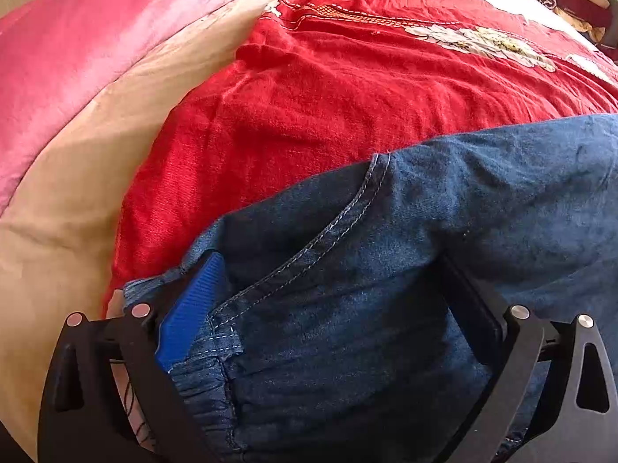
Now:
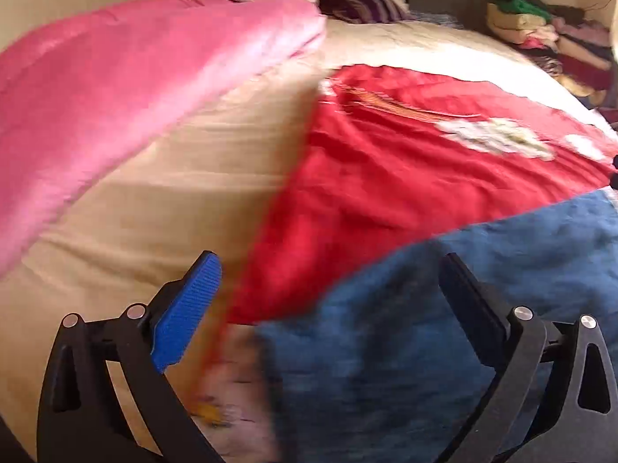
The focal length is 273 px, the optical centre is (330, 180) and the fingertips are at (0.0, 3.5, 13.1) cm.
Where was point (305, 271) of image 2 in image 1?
[184, 215]
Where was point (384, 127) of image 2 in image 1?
[336, 34]
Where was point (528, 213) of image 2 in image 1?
[531, 125]
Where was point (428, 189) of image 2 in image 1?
[380, 90]
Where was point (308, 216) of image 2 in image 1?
[191, 138]
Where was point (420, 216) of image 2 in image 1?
[361, 125]
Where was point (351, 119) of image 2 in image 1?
[295, 31]
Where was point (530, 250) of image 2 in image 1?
[537, 173]
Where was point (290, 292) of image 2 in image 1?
[165, 246]
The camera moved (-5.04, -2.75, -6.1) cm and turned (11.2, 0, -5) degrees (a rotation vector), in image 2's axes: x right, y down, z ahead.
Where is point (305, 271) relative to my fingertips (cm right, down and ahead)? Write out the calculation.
Match in image 1: (184, 215)
Lens distortion: too large to triangulate
Depth ≈ 16.3 cm
Right of the camera ≈ -1.5 cm
Down from the camera ≈ 5.7 cm
From the fingertips = (right, down, depth) - fingertips = (-1.5, 5.7, 16.3) - (0.0, 3.5, 13.1) = (-1.5, 2.2, 3.2) cm
Between the fingers? no
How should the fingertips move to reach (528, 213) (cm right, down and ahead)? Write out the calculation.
Match in image 1: (531, 125)
Lens distortion: too large to triangulate
Depth ≈ 20.1 cm
Right of the camera ≈ 18.3 cm
Down from the camera ≈ 3.0 cm
From the fingertips = (right, down, depth) - fingertips = (18.3, 3.0, 20.1) - (0.0, 3.5, 13.1) = (18.3, -0.5, 7.0) cm
Between the fingers? no
